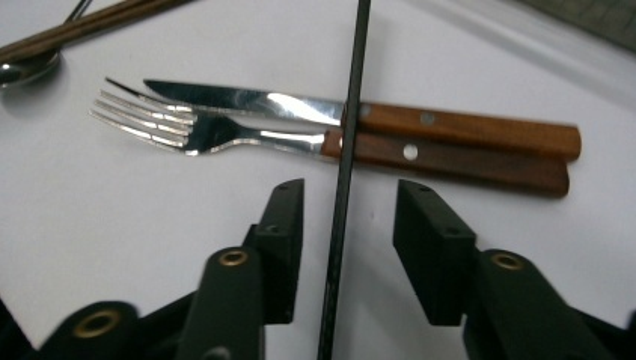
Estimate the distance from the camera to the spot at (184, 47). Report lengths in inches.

7.2 inches

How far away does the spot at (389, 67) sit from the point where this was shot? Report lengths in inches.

6.5 inches

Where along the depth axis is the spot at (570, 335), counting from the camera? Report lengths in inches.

1.9 inches

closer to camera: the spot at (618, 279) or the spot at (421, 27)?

The spot at (618, 279)

